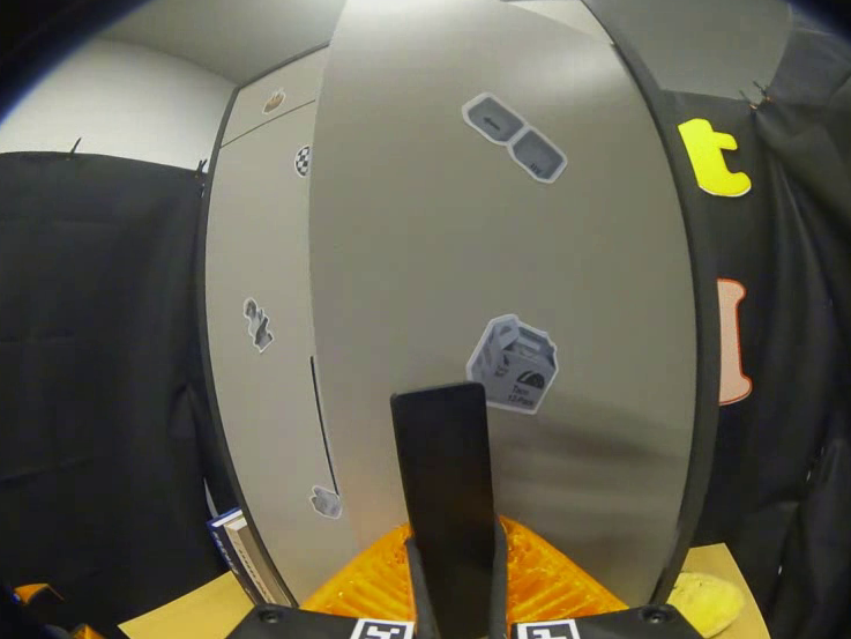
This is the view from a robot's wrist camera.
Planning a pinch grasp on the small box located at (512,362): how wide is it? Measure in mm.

Roughly 36 mm.

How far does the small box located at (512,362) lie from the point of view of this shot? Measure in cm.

15.1 cm or so.

